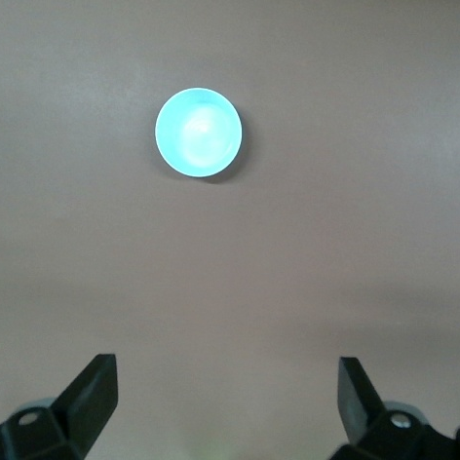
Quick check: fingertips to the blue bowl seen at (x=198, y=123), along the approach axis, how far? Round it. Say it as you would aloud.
sixteen inches
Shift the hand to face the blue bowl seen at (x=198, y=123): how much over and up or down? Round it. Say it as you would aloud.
three inches left and seven inches up
